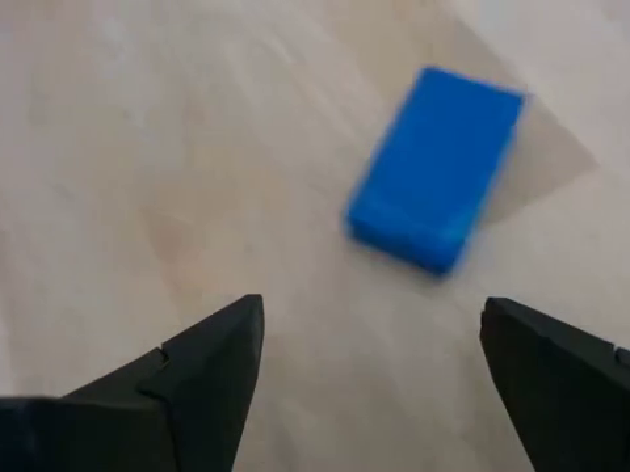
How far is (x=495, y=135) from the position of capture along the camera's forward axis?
0.126 m

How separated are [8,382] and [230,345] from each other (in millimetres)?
91

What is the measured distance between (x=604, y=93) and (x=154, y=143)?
164 millimetres

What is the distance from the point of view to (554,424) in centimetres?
7.4

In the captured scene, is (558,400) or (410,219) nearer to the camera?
(558,400)

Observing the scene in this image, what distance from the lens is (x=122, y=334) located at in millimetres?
130

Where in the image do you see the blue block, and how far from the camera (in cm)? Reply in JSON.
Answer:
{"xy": [436, 167], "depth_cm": 12.4}

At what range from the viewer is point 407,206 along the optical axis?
0.121 m

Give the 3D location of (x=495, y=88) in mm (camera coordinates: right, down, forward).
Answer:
(57, -47, 132)

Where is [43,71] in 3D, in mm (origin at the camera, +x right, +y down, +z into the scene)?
(-112, -68, 177)

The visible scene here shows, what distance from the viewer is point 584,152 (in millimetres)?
138

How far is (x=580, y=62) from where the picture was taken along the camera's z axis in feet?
0.503

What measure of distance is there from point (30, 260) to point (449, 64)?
164 millimetres

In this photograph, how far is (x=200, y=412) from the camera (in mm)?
69

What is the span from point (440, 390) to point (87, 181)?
137 mm

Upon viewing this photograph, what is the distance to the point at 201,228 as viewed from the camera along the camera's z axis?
14.1 cm

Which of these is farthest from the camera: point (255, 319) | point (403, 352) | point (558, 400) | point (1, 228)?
point (1, 228)

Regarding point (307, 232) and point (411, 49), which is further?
point (411, 49)
